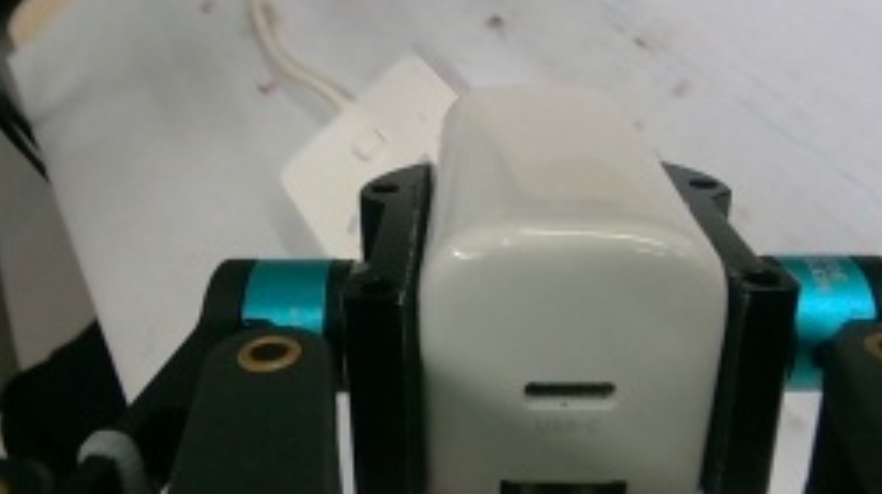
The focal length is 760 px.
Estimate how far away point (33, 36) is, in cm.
55.9
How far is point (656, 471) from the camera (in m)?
0.077
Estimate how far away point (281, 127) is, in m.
0.407
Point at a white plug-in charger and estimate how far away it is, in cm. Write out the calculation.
Position in the image: (575, 278)
Edges: (421, 345), (719, 345)
Size in pixels = 719 - 421 = 298 px
Actual size ≈ 2.8 cm
Depth = focal length * actual size / size in pixels = 760 * 2.8 / 298 = 7.1 cm
